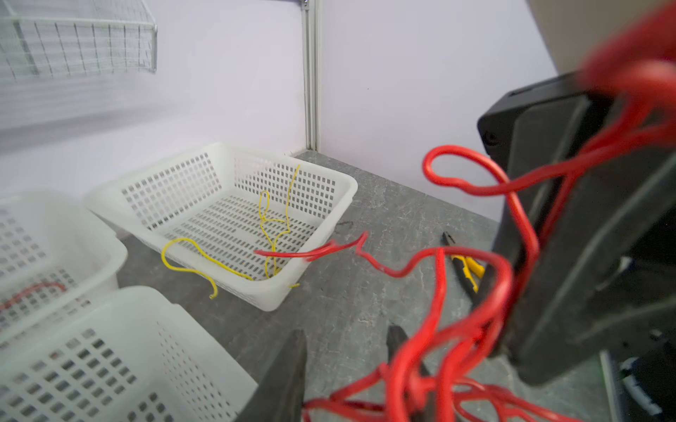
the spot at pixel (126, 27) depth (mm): 251
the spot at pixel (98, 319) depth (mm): 219
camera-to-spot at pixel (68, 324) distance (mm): 206
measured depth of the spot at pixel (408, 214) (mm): 534
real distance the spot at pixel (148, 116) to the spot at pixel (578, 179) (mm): 581
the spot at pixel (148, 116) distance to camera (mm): 435
